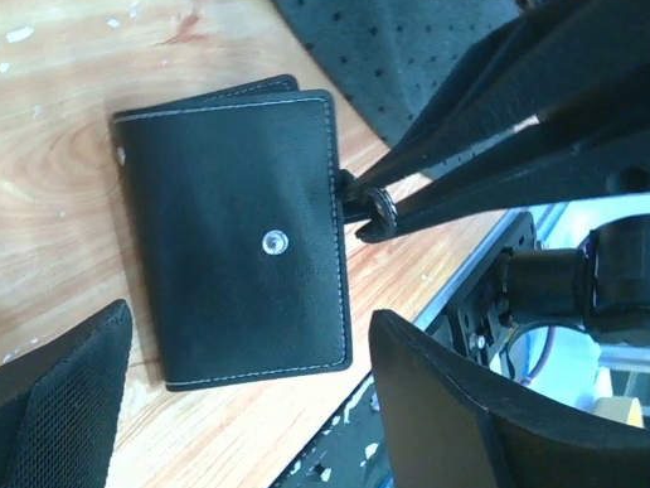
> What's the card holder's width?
7.3cm
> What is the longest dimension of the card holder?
10.5cm
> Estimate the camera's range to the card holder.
18.8cm
